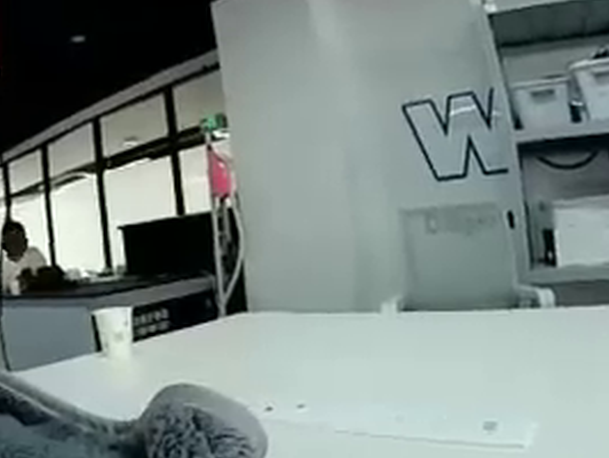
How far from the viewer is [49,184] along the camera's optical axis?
193.86 inches

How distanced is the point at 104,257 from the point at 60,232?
796mm

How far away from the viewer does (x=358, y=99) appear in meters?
2.777

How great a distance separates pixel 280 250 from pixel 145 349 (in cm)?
201.2

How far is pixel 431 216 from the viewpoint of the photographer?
74.55 inches

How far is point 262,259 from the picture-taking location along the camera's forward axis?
9.453 feet

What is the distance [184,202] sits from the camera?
4.030 m

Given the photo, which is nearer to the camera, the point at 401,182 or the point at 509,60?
the point at 509,60

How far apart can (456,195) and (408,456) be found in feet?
7.768

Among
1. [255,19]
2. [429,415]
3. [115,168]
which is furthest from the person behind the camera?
[115,168]

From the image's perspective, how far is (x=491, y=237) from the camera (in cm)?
181.2

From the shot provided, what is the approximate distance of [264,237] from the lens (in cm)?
287.4

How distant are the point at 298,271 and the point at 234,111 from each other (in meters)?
1.056

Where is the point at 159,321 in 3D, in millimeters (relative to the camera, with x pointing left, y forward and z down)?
(774, 2485, 502)

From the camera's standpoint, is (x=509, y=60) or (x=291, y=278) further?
(x=291, y=278)

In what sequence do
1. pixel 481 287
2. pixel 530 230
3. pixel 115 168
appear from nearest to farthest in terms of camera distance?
pixel 481 287, pixel 530 230, pixel 115 168

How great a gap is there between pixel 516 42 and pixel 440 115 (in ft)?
2.014

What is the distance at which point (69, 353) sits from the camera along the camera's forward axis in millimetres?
2119

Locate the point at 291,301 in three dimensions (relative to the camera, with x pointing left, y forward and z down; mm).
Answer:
(68, 2804, 418)

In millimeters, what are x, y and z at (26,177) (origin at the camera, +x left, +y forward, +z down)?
(3309, 5121, -682)

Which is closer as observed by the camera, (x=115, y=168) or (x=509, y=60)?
(x=509, y=60)

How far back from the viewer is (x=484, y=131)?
247.5cm

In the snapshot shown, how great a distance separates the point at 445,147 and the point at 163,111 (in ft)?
8.594
